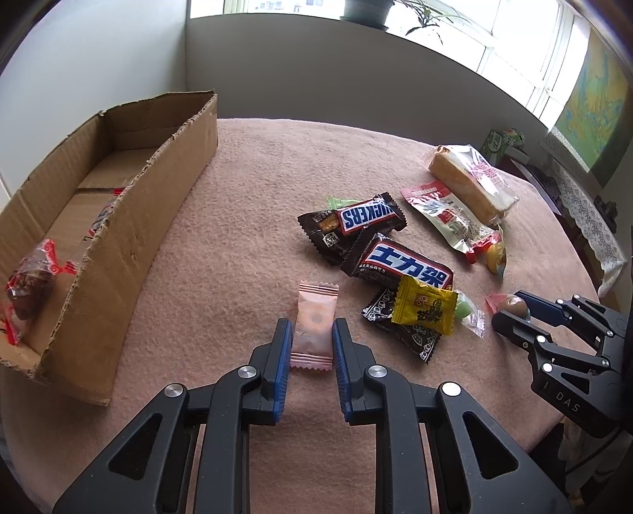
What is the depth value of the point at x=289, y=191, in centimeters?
19.8cm, roughly.
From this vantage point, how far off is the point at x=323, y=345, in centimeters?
11.8cm or so.
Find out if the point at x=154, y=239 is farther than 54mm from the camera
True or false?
true
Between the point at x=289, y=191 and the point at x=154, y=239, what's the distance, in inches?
roughly 4.5in
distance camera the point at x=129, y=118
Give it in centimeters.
Maybe 18.3cm.
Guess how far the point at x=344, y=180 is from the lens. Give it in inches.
About 8.7in from the camera.
